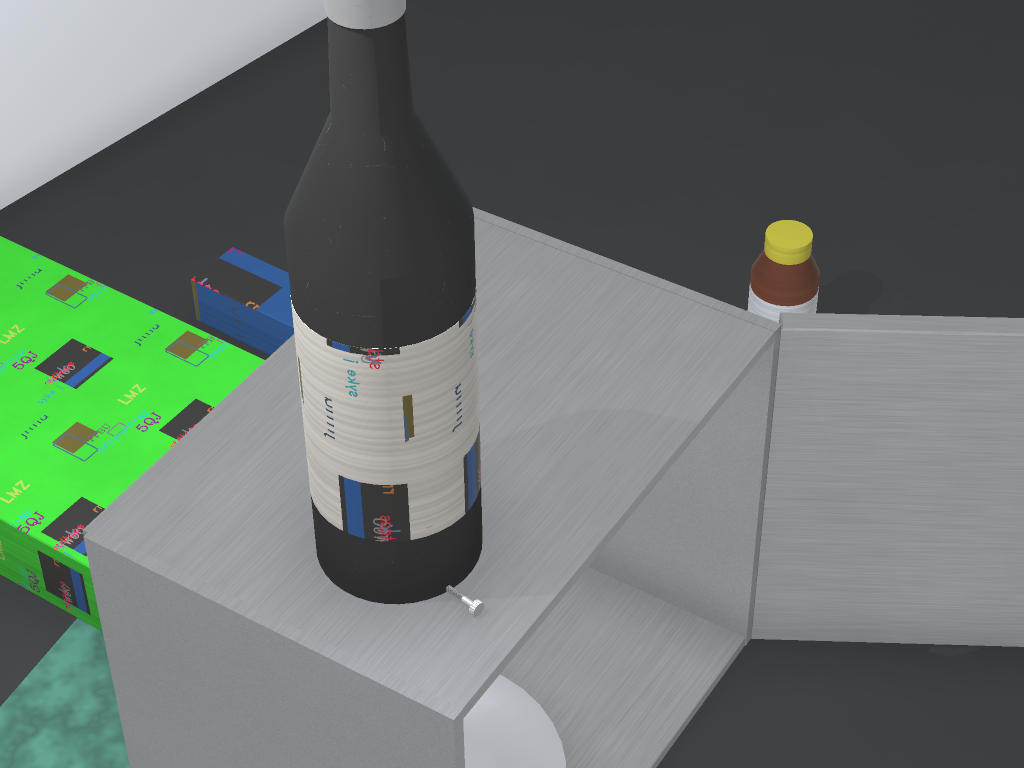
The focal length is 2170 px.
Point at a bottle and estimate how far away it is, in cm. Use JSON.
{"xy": [385, 327], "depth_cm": 85.3}
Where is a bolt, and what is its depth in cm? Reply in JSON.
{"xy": [473, 606], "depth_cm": 95.0}
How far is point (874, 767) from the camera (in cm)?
119.0
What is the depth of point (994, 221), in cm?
155.2
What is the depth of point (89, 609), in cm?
126.0
